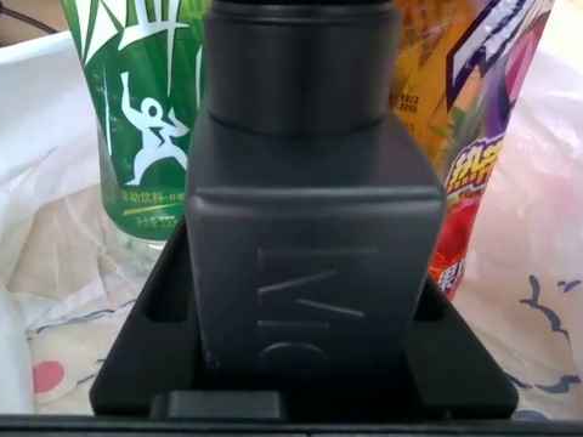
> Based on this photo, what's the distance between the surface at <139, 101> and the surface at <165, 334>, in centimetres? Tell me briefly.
The real-world distance between the surface at <139, 101> and the surface at <165, 334> is approximately 10.1 centimetres.
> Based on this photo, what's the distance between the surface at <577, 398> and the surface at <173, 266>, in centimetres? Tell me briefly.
The real-world distance between the surface at <577, 398> and the surface at <173, 266> is approximately 13.6 centimetres.
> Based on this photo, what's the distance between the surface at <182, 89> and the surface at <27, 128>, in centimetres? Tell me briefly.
The real-world distance between the surface at <182, 89> and the surface at <27, 128> is approximately 7.8 centimetres.
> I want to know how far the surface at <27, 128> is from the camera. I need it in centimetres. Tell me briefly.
The surface at <27, 128> is at a depth of 16.6 centimetres.
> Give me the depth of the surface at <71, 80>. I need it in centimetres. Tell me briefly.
The surface at <71, 80> appears at a camera distance of 17.1 centimetres.
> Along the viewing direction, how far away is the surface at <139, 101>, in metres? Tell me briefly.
The camera is separated from the surface at <139, 101> by 0.145 metres.
